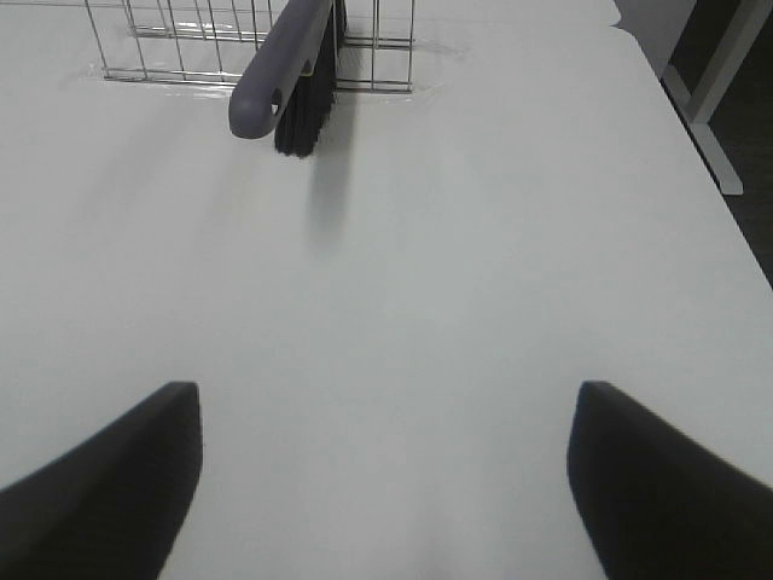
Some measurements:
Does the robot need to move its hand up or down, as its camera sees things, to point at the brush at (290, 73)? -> up
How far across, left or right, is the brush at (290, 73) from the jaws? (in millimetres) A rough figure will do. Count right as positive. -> -55
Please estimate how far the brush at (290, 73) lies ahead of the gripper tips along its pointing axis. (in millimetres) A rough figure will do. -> 307
